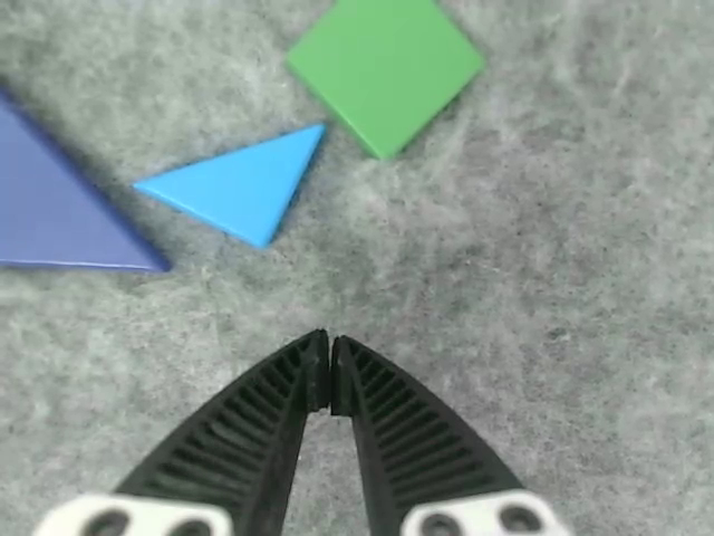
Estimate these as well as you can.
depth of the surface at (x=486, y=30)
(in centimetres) 13 centimeters.
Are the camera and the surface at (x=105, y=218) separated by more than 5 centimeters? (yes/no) Yes.
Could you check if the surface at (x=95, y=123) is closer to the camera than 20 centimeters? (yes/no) Yes.
